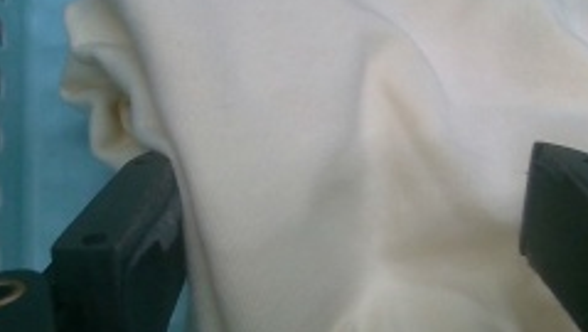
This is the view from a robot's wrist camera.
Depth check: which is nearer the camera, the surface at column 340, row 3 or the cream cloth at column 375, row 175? the cream cloth at column 375, row 175
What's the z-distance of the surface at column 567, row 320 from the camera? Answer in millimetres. 85 millimetres
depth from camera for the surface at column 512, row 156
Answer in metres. 0.103 metres
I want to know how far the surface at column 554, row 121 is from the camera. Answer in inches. 4.4 inches
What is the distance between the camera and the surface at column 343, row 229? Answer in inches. 3.5 inches
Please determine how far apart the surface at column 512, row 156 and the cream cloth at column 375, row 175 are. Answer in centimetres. 2.9 centimetres
